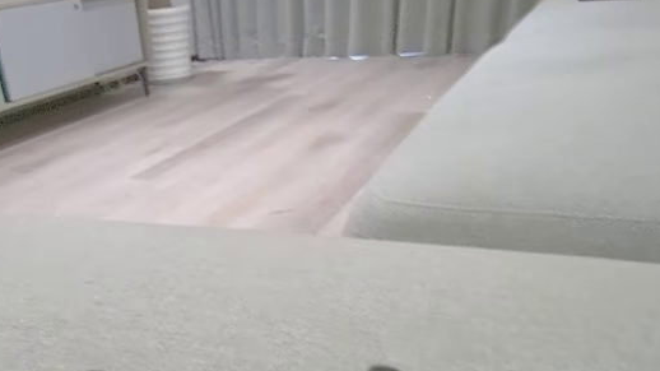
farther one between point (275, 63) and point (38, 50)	point (275, 63)
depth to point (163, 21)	351 cm
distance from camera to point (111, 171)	203 cm
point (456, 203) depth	64 cm
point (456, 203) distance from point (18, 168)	191 cm
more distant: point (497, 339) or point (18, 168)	point (18, 168)
